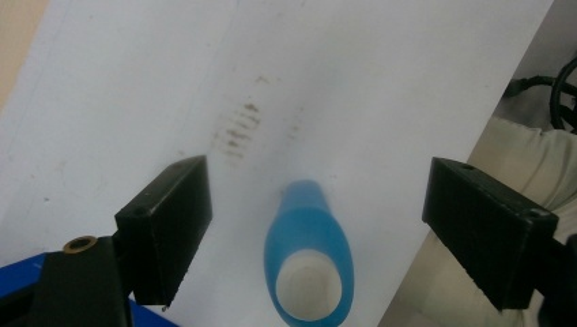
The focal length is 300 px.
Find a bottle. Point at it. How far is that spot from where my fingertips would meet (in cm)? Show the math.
Where the fingertips would meet: pixel (313, 183), depth ~ 11.4 cm
Bottle: pixel (308, 256), depth ~ 14.9 cm
Ahead = object depth - fingertip depth = 14.9 - 11.4 = 3.5 cm
Right of the fingertips ~ 0.0 cm
Down from the fingertips ~ 3.9 cm
Distance = sqrt(ahead**2 + right**2 + down**2) = sqrt(3.5**2 + 0.0**2 + 3.9**2) = 5.2 cm
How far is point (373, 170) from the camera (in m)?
0.326
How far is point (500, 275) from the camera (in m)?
0.073
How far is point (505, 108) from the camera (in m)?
0.880
